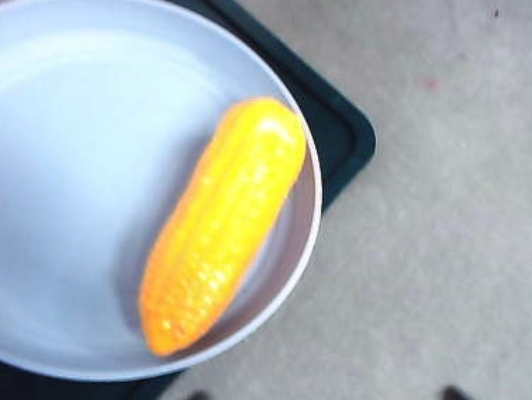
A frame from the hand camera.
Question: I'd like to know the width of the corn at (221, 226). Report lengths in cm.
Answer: 4.4 centimeters

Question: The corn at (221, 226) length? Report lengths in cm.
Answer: 13.2 centimeters

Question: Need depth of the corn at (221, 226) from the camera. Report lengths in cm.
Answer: 29.0 centimeters

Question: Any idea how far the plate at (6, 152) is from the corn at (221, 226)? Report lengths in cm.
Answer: 12.0 centimeters

